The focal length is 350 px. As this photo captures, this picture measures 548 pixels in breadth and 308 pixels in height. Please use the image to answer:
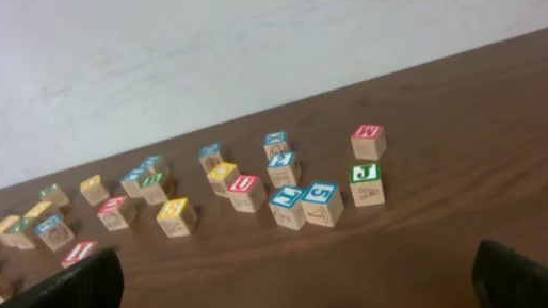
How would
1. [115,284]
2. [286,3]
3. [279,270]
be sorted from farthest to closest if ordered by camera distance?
[286,3] > [279,270] > [115,284]

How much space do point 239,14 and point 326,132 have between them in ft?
0.78

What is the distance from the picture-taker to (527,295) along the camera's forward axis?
0.07 meters

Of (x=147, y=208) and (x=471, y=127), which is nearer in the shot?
(x=471, y=127)

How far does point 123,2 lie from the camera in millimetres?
540

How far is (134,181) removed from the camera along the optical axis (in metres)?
0.49

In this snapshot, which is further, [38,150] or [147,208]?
[38,150]

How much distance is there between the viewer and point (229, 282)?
0.32 metres

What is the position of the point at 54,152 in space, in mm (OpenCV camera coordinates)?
(-414, -2, 672)

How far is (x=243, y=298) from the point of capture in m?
0.30

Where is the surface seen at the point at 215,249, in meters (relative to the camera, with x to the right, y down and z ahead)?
(-0.060, 0.100, 0.363)

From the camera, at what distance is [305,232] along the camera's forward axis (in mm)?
342

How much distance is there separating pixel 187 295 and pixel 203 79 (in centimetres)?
38.2

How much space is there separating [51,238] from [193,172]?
19.4 cm

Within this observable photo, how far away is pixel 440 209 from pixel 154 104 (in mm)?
501

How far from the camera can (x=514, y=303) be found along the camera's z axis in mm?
77

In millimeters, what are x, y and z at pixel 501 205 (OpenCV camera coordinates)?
(200, 45, 293)

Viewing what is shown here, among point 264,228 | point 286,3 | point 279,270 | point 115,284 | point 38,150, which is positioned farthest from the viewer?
point 38,150

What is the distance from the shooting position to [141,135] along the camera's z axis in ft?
2.15

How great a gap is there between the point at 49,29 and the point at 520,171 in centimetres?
67.3

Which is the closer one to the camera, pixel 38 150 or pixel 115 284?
pixel 115 284

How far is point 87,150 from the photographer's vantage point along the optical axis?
2.197 ft

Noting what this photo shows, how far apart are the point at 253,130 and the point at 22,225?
34.6cm
